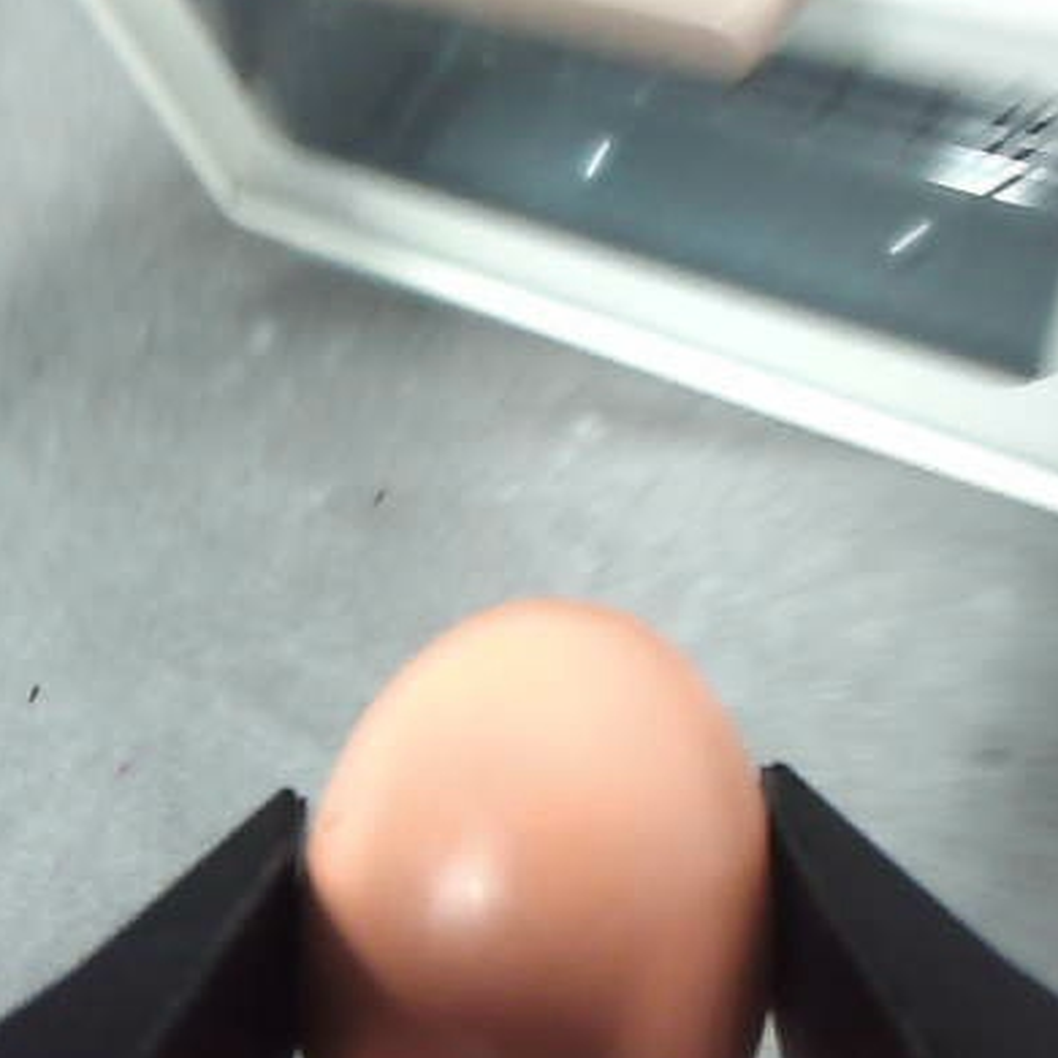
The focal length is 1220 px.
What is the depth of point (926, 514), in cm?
34.0
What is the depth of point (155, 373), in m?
0.42
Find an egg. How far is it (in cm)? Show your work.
Position in the image: (538, 847)
Opposite edges: (310, 889), (766, 889)
Span in pixels = 766 - 310 = 456 px
Physical span ~ 3.8 cm
Depth = focal length * physical span / span in pixels = 1220 * 3.8 / 456 = 10.2 cm
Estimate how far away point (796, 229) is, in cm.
36.3
